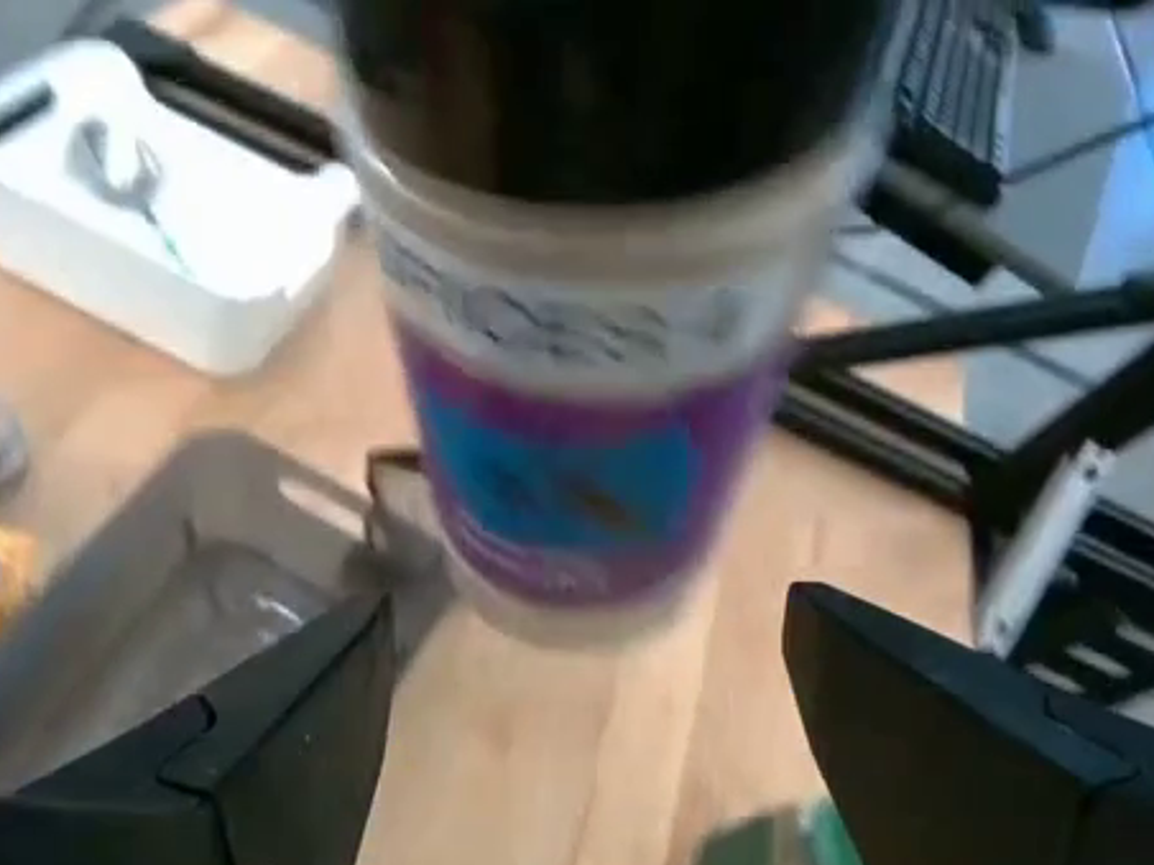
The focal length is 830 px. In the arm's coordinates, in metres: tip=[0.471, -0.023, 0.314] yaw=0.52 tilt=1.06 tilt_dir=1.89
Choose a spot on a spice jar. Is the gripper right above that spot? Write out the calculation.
Spice jar: pixel (596, 437)
Spot straight below the gripper: below the picture
Gap right in the picture ≈ -0.011 m
Gap up in the picture ≈ 0.003 m
Picture right, in the arm's axes = (cos(yaw), sin(yaw)) = (cos(0.52), sin(0.52)) = (0.868, 0.497)
Picture up, in the arm's axes = (-sin(yaw), cos(yaw)) = (-0.497, 0.868)
Move = gap right * picture right + gap up * picture up = -0.011 * (0.868, 0.497) + 0.003 * (-0.497, 0.868) = (-0.011, -0.003) m
Target = tip + move = (0.471, -0.023) + (-0.011, -0.003) = (0.460, -0.026) m
Length of the move = sqrt((-0.011)^2 + (-0.003)^2) = 0.011 m
Lined up (within 0.02 m)? 0.011 < 0.02, so yes
